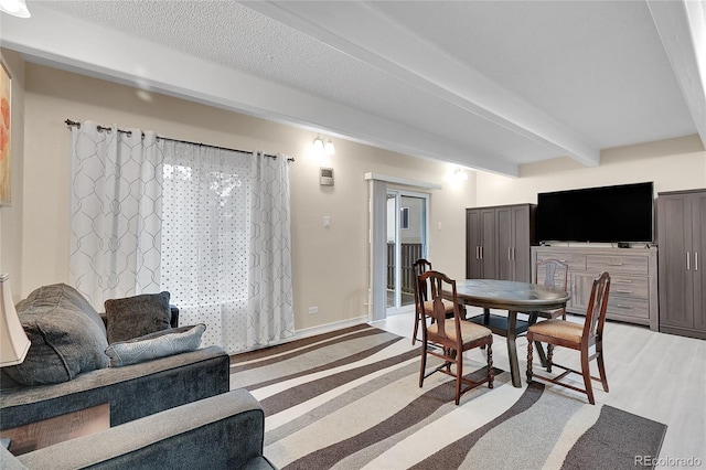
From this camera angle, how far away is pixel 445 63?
2.54m

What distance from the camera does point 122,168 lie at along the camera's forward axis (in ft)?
9.25

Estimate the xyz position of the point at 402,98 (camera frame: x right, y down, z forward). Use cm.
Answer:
(50, -139, 324)

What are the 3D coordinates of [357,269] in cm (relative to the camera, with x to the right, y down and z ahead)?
(7, 50, 461)

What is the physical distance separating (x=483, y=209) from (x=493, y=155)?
3.66ft

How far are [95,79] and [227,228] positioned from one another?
1691 millimetres

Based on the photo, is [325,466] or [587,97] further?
[587,97]

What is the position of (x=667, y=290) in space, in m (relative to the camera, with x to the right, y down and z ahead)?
(4.08, 0.72, 4.12)

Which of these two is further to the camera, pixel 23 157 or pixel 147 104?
pixel 147 104

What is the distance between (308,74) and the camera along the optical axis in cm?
276

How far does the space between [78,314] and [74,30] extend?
1.86 metres

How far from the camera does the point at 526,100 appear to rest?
3.34 metres

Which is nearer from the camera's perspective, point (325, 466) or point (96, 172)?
point (325, 466)

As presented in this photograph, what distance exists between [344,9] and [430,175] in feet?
13.1

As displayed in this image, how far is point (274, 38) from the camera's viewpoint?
2270mm

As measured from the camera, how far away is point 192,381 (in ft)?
5.06

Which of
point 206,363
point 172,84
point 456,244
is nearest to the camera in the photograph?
point 206,363

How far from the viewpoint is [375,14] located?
2.06m

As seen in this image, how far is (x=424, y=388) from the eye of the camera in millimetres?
2629

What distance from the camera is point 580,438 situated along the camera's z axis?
1.98m

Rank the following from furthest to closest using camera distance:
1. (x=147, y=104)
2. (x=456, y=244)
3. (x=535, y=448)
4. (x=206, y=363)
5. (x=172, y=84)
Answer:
(x=456, y=244) > (x=147, y=104) > (x=172, y=84) > (x=535, y=448) > (x=206, y=363)

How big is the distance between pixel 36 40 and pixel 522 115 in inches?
158

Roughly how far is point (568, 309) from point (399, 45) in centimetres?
484
